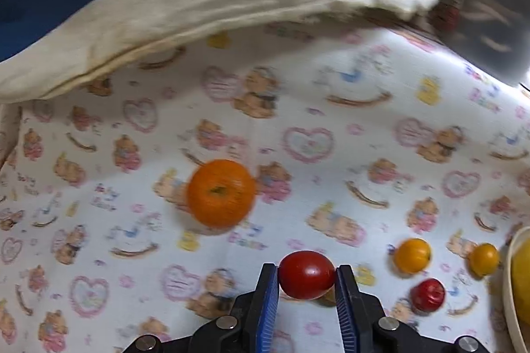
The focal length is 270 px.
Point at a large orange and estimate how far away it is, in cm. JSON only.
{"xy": [220, 193], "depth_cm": 16.7}
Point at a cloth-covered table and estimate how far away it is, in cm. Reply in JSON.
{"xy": [130, 261], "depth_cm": 15.8}
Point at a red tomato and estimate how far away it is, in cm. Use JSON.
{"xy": [306, 274], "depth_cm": 11.7}
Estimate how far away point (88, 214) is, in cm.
17.1
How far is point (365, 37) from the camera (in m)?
0.125
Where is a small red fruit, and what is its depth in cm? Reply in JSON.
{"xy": [428, 294], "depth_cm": 16.6}
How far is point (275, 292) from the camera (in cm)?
10.9
